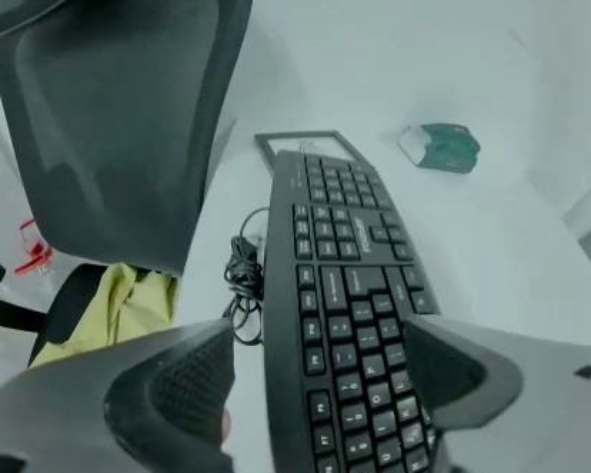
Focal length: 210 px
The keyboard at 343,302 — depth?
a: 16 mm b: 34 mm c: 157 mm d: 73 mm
c
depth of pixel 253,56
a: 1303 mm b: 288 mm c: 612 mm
b
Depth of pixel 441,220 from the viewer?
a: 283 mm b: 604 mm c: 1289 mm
a
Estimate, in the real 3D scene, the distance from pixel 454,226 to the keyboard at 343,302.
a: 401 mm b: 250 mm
b
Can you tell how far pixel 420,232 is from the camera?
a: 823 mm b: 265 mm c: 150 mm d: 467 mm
b
